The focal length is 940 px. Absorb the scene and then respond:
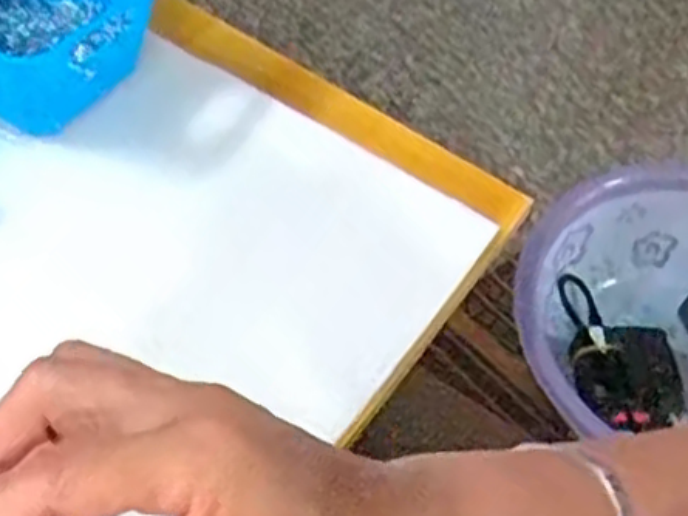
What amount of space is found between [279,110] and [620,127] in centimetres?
78.0

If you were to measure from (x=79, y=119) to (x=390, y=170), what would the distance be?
0.520ft

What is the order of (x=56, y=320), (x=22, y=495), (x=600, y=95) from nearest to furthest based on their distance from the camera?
(x=22, y=495)
(x=56, y=320)
(x=600, y=95)

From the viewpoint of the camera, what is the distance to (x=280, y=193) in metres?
0.461

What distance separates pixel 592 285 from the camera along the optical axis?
31.02 inches

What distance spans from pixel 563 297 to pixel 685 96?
54.7 centimetres

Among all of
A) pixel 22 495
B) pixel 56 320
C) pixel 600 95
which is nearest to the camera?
pixel 22 495

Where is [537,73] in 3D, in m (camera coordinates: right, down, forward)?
(0.244, -0.234, 1.204)

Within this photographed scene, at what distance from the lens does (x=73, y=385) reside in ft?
0.834

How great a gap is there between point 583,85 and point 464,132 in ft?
0.562

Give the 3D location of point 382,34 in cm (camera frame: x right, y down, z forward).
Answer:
(5.0, -29.0, 123.0)

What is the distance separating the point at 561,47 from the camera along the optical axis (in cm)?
123.3

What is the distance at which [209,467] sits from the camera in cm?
23.6

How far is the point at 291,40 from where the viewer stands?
1264mm

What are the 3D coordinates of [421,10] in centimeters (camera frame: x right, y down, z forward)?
(10.4, -33.3, 127.2)

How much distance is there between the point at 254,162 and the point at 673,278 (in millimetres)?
463

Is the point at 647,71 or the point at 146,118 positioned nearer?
the point at 146,118

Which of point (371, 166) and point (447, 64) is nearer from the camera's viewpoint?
point (371, 166)

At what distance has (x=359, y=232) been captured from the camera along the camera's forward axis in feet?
1.502

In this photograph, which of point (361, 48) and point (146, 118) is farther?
point (361, 48)

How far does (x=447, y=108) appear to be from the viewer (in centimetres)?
118.5

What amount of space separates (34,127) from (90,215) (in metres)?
0.059

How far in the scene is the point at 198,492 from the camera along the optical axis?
9.23 inches
